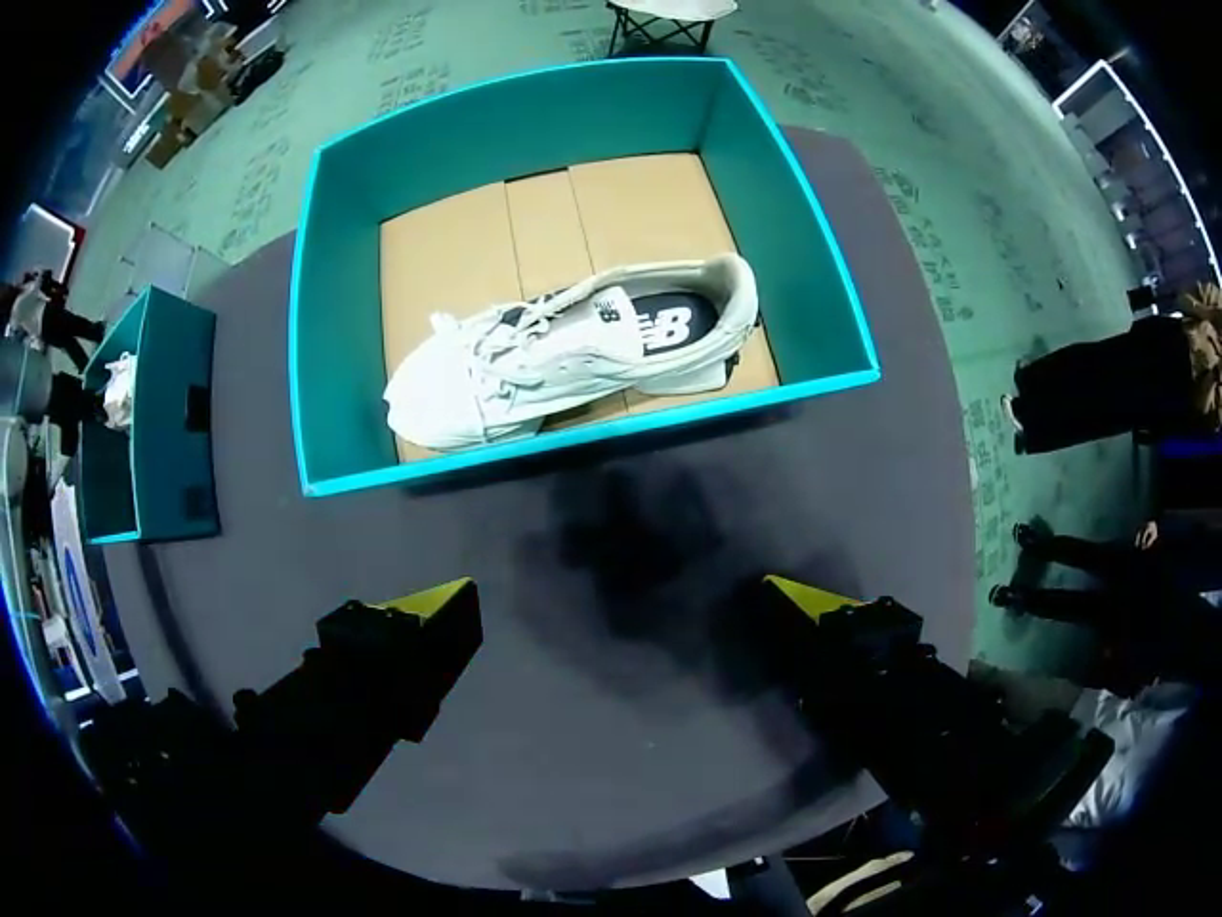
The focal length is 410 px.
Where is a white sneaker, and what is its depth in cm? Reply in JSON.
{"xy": [571, 354], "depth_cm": 23.0}
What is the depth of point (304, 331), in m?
0.21
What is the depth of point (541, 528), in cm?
33.6
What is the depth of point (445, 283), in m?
0.34
